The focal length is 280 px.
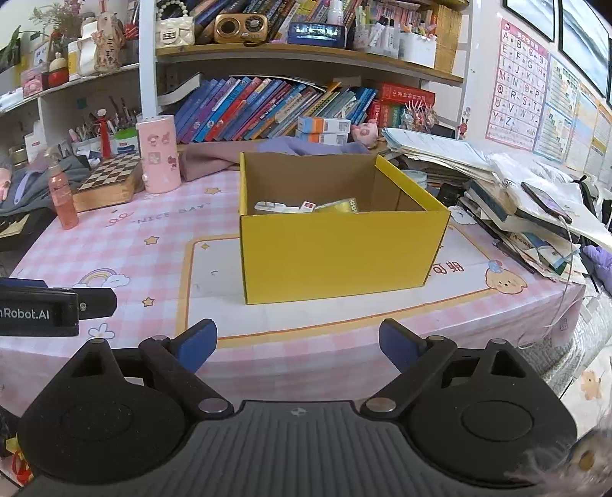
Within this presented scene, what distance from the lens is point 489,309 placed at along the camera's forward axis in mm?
339

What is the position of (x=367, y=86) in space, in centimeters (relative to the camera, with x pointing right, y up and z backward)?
(24.8, 58.5, -84.6)

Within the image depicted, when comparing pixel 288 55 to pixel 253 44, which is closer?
pixel 253 44

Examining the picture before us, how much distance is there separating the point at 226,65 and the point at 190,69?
0.128m

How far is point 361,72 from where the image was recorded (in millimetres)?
818

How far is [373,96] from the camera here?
768 mm

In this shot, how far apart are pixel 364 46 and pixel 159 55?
54.5 centimetres

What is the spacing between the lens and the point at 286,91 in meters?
0.732

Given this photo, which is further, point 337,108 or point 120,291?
point 337,108

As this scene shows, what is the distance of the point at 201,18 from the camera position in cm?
54.5

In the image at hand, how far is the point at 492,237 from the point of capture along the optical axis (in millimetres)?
506

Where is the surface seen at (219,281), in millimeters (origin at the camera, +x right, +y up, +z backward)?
(-99, -34, -363)

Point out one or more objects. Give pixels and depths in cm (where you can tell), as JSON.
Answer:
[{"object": "chessboard box", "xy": [109, 184], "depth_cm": 50.5}, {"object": "open yellow cardboard box", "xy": [337, 249], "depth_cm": 30.4}, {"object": "pink spray bottle", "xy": [63, 199], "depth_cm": 41.2}, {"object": "pink cylinder tin", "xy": [159, 155], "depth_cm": 52.7}, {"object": "yellow tape roll", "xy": [342, 205]}, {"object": "pink checked tablecloth", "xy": [145, 229], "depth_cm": 45.4}]

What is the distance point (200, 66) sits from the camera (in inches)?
29.84

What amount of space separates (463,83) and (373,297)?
2.747 ft

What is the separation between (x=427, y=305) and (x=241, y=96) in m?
0.718

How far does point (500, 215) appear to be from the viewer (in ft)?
1.525
